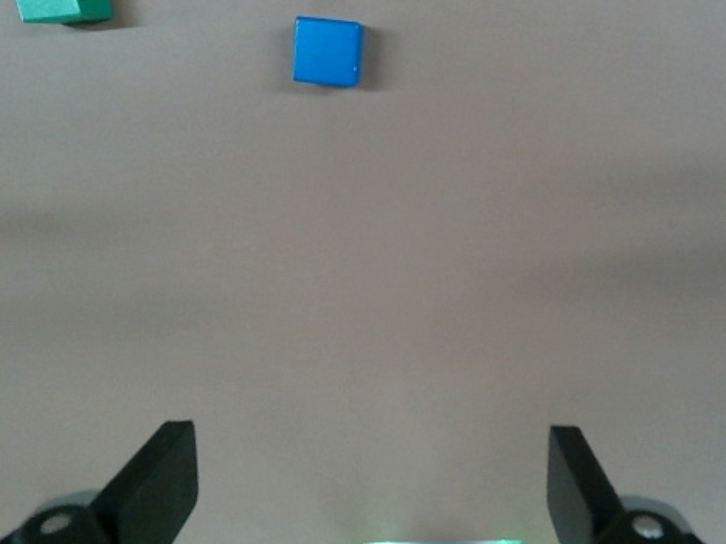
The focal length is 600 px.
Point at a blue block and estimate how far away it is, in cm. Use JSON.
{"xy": [326, 42], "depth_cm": 46.0}
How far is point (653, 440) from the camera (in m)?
0.61
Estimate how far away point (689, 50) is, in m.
0.50
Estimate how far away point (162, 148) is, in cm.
53.2
